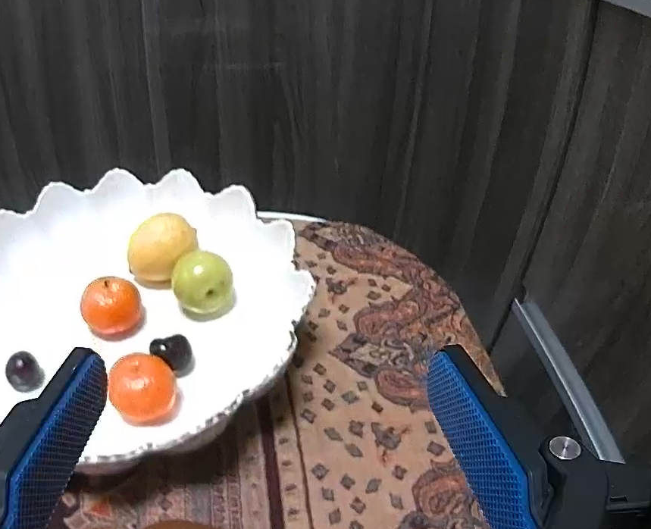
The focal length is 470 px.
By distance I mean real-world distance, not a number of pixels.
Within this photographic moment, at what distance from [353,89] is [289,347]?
0.57 meters

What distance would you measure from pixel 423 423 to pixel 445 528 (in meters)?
0.08

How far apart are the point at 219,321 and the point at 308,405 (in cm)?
9.7

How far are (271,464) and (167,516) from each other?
0.236ft

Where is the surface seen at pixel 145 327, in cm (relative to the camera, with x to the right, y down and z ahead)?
(-13.7, 5.1, 34.0)

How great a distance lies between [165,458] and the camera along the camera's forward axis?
265mm

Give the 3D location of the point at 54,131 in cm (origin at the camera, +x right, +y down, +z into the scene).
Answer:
(-45.1, -21.9, 66.7)

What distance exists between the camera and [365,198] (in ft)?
2.81

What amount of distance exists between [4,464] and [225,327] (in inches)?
11.26

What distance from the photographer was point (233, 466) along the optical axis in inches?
10.50

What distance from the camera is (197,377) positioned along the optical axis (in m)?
0.31

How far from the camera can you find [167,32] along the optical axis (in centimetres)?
60.6

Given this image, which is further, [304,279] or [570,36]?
[570,36]

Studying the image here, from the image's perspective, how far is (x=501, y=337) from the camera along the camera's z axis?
539mm

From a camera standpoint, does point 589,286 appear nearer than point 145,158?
Yes

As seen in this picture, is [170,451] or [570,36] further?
[570,36]

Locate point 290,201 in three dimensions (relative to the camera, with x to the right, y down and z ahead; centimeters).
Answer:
(-6.2, -11.3, 83.4)

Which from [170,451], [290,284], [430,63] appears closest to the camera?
[170,451]

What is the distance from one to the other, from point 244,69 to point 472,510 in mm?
651

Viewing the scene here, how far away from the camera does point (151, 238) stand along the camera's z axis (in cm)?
34.9

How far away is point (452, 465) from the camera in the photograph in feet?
0.90

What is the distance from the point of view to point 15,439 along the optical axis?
0.07 meters

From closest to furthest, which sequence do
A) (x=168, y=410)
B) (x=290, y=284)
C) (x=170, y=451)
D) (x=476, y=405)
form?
1. (x=476, y=405)
2. (x=170, y=451)
3. (x=168, y=410)
4. (x=290, y=284)
